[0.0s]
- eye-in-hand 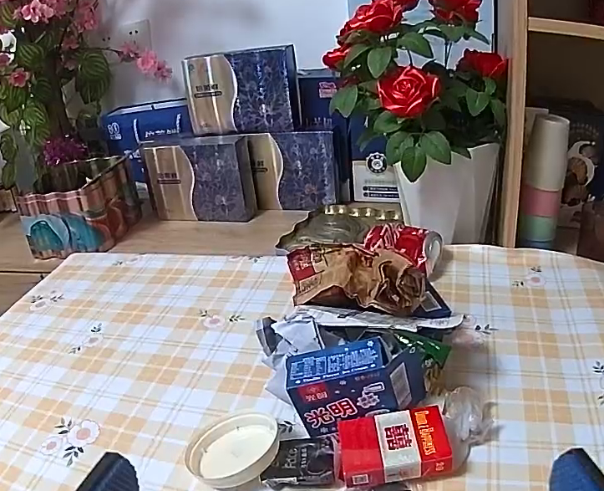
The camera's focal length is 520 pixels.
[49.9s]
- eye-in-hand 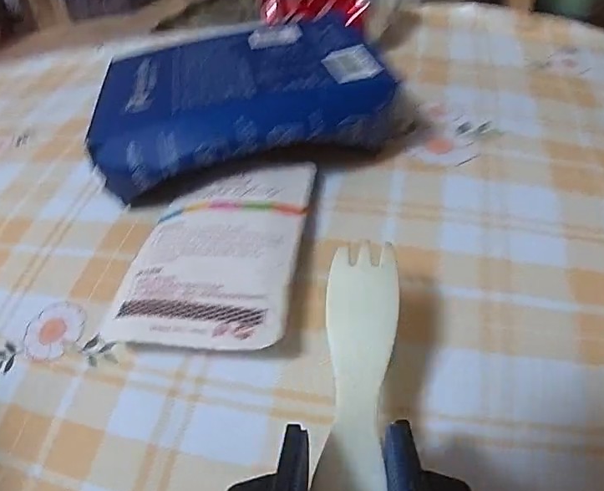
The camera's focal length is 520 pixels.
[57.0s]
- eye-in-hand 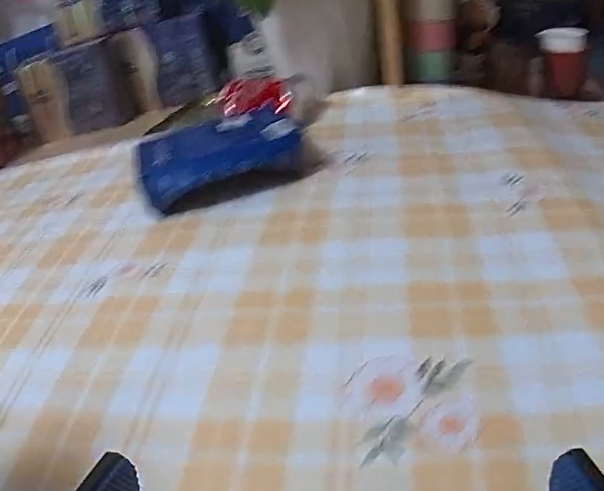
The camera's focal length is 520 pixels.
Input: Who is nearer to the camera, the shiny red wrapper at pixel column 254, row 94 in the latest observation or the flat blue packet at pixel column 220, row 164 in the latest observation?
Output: The flat blue packet
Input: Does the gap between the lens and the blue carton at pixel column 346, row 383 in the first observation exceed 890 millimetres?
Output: No
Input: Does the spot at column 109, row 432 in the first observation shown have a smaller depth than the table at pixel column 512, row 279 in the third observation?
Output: No
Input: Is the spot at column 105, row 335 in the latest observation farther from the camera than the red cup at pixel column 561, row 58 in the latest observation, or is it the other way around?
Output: The red cup at pixel column 561, row 58 in the latest observation
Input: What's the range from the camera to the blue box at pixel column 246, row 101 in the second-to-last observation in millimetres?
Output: Approximately 233 millimetres
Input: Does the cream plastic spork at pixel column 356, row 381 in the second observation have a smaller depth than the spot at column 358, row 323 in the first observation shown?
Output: Yes
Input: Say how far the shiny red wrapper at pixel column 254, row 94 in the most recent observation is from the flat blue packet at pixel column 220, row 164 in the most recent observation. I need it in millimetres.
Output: Approximately 210 millimetres
